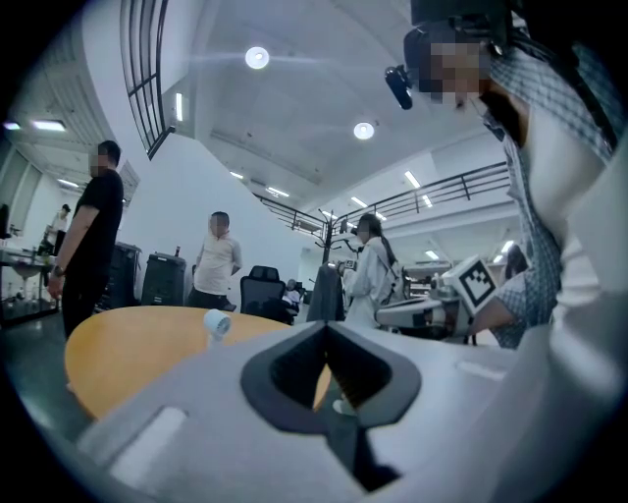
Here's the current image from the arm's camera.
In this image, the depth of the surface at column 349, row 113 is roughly 117.5 inches.
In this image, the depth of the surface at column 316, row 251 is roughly 215.1 inches.
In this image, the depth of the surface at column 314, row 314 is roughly 37.3 inches.
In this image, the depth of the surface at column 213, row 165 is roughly 90.7 inches.
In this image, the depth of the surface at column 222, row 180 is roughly 95.0 inches.
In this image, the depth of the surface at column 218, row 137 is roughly 147.6 inches.
